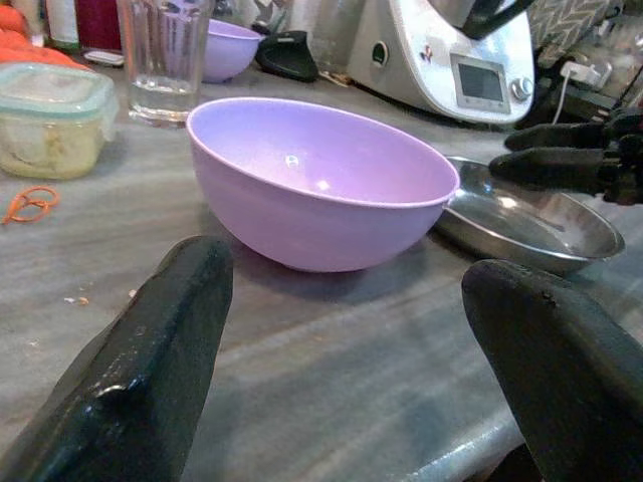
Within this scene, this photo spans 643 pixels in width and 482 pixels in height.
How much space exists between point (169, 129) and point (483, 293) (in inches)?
12.87

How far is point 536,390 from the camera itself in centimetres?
7.4

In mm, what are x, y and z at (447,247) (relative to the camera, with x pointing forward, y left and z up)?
(274, -84, -4)

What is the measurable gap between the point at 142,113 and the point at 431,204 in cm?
28.1

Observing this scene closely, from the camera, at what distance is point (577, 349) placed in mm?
64

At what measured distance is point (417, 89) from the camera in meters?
0.588

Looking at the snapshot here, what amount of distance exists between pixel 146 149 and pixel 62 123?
0.084 m

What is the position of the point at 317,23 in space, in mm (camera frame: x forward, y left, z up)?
(716, 10, 386)

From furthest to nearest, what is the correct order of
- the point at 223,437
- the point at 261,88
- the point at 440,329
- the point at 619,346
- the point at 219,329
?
the point at 261,88, the point at 440,329, the point at 223,437, the point at 219,329, the point at 619,346

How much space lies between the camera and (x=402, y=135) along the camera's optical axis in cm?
26.2

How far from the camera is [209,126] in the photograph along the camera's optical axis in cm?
22.0

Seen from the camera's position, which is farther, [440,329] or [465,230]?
[465,230]

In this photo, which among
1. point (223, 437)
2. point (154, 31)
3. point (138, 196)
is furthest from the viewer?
point (154, 31)

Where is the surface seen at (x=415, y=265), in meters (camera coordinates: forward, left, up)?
(0.246, -0.056, -0.015)

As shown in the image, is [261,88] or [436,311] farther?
[261,88]

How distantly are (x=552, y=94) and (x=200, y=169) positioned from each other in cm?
93.1

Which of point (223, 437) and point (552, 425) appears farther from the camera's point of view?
point (223, 437)

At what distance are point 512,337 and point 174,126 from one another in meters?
0.344

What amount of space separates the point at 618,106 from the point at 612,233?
684 mm

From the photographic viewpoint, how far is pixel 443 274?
0.803ft

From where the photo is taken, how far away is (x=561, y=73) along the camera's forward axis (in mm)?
823

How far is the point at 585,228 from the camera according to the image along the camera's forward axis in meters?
0.310

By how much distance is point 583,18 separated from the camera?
0.820 m
